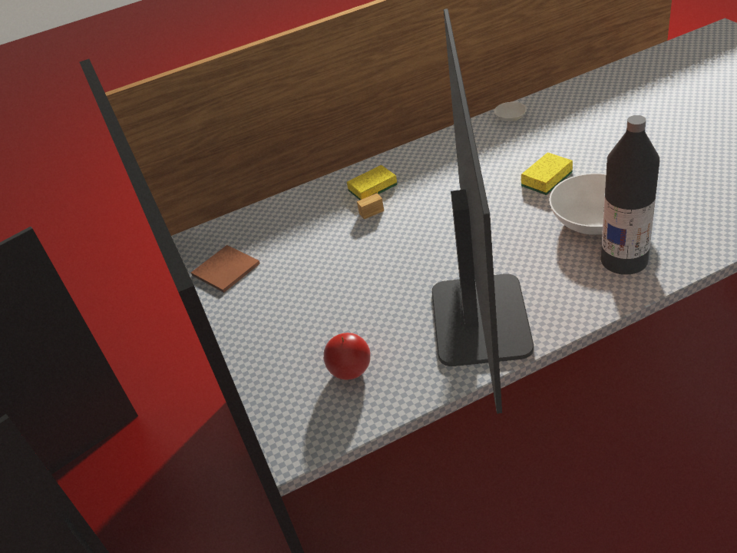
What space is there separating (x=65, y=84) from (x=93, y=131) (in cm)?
73.9

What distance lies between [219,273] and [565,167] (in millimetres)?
792

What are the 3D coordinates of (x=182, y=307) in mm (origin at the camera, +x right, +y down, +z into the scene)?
(-704, 118, 2881)

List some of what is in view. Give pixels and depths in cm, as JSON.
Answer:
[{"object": "block", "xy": [370, 206], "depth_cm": 169.6}]

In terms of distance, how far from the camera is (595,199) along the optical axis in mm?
1618

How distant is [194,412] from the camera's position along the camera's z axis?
2482mm

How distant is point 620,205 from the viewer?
1.353 meters

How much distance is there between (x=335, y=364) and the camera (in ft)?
4.319

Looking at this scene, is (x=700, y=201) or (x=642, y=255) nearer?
(x=642, y=255)

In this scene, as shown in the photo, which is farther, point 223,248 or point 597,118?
point 597,118

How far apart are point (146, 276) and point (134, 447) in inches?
33.69

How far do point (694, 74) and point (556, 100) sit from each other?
356 mm

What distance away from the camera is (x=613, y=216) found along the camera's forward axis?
1.380m

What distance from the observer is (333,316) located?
4.890ft

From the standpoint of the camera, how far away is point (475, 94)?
2.208 meters

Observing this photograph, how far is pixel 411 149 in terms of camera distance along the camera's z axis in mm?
1896

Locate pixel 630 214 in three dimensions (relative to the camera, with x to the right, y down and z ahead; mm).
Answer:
(467, -110, 1357)

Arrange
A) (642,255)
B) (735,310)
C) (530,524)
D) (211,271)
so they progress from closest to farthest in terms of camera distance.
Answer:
(642,255), (211,271), (530,524), (735,310)
